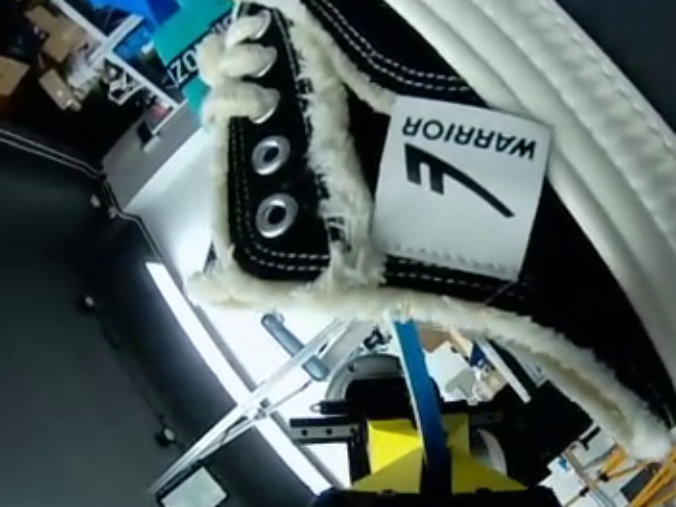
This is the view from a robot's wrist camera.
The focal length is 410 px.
[INFO] the spot at (120, 216) camera depth (cm): 368.6
[INFO] estimated depth of the spot at (246, 254) (cm): 9.8
[INFO] closer one (the spot at (171, 241), the spot at (596, 75)): spot at (596, 75)
